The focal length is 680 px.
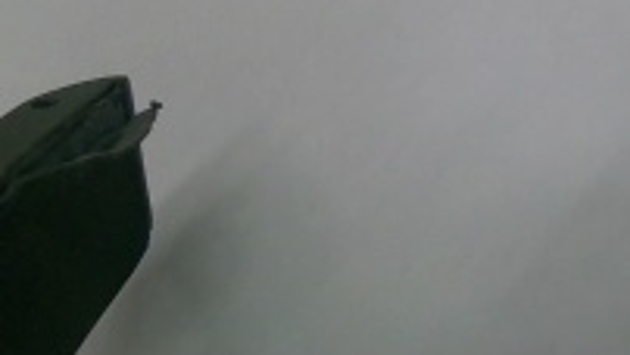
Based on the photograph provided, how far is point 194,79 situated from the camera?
0.122m

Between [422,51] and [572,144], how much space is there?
0.031 m

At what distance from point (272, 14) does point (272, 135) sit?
0.077ft

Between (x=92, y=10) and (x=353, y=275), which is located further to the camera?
(x=92, y=10)

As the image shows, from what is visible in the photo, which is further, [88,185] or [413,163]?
[413,163]

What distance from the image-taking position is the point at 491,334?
0.102 m

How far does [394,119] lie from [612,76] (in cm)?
4.0

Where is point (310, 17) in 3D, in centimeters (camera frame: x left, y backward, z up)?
(0.1, -12.3, 2.9)

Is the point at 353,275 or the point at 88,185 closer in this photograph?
the point at 88,185

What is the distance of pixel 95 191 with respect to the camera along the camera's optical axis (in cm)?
8.1

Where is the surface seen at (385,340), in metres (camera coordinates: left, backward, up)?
(-0.011, -0.105, -0.025)

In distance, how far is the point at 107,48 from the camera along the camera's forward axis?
0.413 feet

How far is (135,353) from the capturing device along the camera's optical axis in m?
0.109

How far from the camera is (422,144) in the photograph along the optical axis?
0.113 metres

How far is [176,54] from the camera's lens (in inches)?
4.87

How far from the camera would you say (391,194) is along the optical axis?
0.111 m

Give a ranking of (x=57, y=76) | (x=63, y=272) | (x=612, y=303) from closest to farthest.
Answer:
(x=63, y=272) → (x=612, y=303) → (x=57, y=76)

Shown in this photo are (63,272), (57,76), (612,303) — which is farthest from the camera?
(57,76)

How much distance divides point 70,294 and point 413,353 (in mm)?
50

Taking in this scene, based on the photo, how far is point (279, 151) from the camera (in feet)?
0.380

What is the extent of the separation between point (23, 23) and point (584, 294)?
4.23 inches

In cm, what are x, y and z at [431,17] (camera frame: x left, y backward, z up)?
(-2.1, -11.9, 2.9)

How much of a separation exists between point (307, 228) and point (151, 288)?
2.5 cm
